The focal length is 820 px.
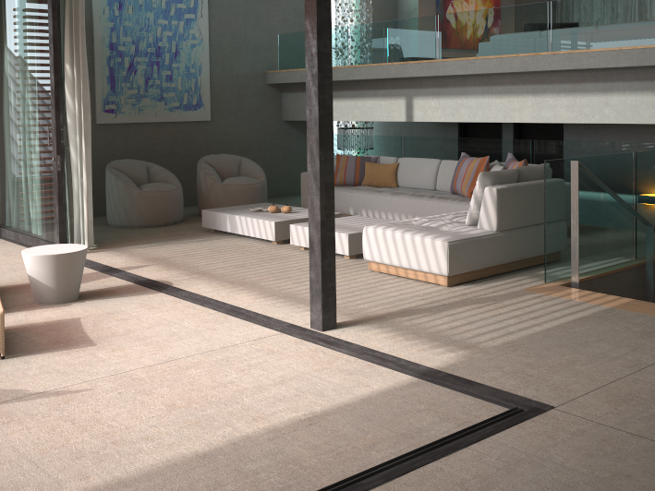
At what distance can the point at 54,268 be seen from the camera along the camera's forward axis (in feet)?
20.4

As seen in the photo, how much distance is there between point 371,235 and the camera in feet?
22.9

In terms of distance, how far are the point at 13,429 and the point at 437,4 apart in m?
11.6

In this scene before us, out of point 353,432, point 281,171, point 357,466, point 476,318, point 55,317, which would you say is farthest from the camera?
point 281,171

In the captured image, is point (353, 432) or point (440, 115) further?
point (440, 115)

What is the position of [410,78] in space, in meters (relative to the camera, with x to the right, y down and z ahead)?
(1.08, -2.17, 10.44)

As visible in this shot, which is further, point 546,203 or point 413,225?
point 413,225

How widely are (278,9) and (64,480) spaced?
10.1m

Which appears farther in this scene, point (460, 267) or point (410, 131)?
point (410, 131)

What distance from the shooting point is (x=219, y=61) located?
39.0ft

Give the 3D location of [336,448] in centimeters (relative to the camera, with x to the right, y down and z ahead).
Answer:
(4, 86, 363)

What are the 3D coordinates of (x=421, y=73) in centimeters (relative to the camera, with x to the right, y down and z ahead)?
(116, -212, 988)

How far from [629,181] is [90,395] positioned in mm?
4966

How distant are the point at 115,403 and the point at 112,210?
6.08 meters

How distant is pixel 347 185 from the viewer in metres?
10.4

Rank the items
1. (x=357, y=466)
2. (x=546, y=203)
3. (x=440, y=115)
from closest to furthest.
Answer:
(x=357, y=466) < (x=546, y=203) < (x=440, y=115)

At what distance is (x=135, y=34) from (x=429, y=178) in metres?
4.53

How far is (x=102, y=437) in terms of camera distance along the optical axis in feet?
12.6

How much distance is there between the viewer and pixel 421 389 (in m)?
4.30

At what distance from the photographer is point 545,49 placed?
8667 mm

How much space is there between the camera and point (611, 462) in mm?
3339

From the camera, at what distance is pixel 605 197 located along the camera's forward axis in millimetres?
6926

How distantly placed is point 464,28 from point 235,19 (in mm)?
3958
